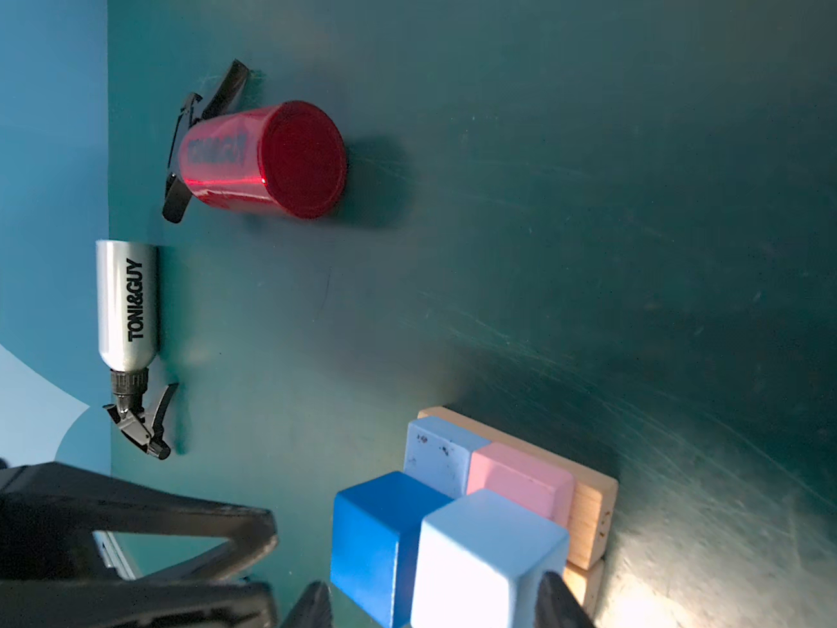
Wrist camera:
In a coordinate system for this image where y increases upward, would the silver spray bottle @ column 128, row 308 get a higher y value than the red bottle @ column 261, row 160?

No.

Would the silver spray bottle @ column 128, row 308 take up more of the picture if it were relocated to the light-blue flat block @ column 438, row 453's position?

Yes.

Suppose both were swapped for identical balls at the same spots. Which ball would appear larger, the light-blue flat block @ column 438, row 453 or the silver spray bottle @ column 128, row 308?

The light-blue flat block.

To put the light-blue flat block @ column 438, row 453 on the opposite side of the silver spray bottle @ column 128, row 308 in the camera's view, should it be moved right or left?

Left.

Turn the image a quarter turn counterclockwise. Which of the silver spray bottle @ column 128, row 308 or the light-blue flat block @ column 438, row 453 would then be further right?

The light-blue flat block.

If y grows downward from the top of the photo, does the light-blue flat block @ column 438, row 453 have a smaller y than the red bottle @ column 261, row 160?

No.

